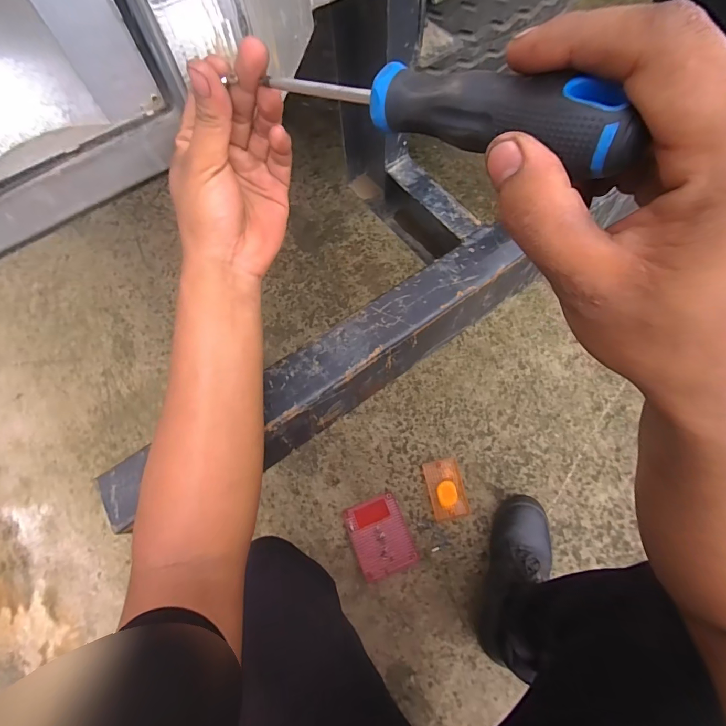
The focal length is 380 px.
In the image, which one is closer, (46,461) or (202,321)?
(202,321)

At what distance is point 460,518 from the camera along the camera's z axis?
79.6cm

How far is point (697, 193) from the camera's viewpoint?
0.107 m

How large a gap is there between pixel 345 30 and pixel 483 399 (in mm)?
722

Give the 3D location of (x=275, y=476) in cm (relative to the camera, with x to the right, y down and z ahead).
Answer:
(-19.6, 25.5, 84.7)

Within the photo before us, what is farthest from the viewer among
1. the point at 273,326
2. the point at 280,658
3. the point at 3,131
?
the point at 273,326

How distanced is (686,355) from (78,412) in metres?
1.122

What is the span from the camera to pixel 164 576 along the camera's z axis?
270 millimetres

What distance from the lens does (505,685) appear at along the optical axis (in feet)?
2.273

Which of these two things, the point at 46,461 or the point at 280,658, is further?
the point at 46,461

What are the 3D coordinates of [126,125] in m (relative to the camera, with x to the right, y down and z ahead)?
(-0.169, -0.169, 0.268)

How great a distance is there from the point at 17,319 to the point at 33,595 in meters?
0.680

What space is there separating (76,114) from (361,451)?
28.84 inches

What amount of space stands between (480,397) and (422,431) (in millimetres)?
162

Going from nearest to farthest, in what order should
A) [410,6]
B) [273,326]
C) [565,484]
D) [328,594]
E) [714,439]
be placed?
1. [714,439]
2. [410,6]
3. [328,594]
4. [565,484]
5. [273,326]

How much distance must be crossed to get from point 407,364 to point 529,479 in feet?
1.698

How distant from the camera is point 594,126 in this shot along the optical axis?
0.388 ft

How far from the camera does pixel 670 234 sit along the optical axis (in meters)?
0.116

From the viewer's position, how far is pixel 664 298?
12.1cm

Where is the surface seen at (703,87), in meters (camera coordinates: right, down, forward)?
(0.089, -0.072, 0.099)

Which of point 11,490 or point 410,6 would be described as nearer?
point 410,6

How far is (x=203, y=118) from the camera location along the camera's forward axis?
0.237m

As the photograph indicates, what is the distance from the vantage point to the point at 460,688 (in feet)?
2.263
